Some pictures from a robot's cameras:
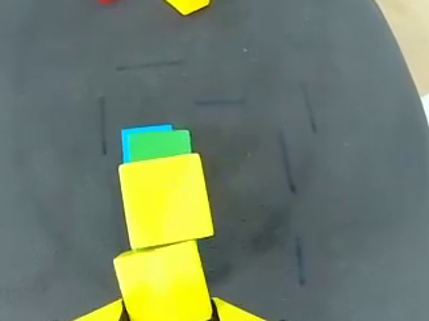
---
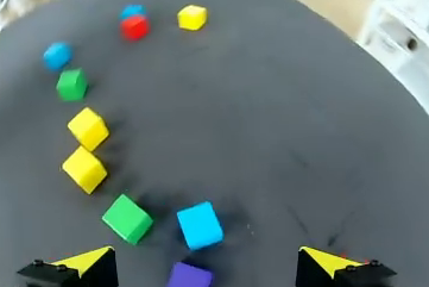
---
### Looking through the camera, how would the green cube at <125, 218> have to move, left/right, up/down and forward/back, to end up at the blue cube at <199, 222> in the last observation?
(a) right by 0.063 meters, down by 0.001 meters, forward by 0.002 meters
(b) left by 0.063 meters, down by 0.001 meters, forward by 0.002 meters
a

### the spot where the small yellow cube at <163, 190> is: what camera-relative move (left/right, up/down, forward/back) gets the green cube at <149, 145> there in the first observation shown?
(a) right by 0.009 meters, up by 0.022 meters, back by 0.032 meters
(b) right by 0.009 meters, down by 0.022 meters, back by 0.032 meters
b

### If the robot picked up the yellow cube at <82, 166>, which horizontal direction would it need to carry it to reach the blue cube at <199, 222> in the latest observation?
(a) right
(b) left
a

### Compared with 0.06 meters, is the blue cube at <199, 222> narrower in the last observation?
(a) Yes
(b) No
a

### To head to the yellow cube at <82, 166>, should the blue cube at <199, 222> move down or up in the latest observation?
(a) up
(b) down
a

